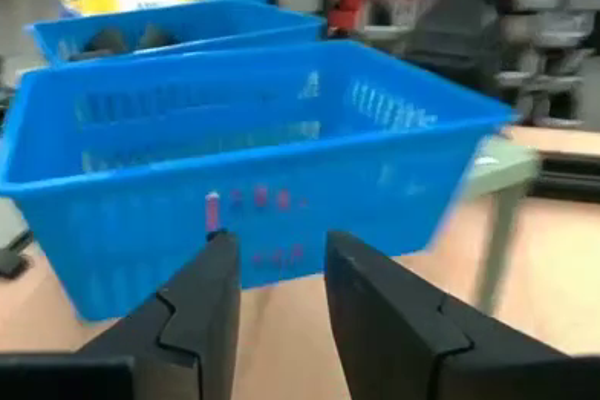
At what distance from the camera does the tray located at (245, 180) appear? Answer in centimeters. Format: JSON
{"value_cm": 13.8}
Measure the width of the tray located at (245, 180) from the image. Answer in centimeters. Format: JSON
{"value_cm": 14.4}
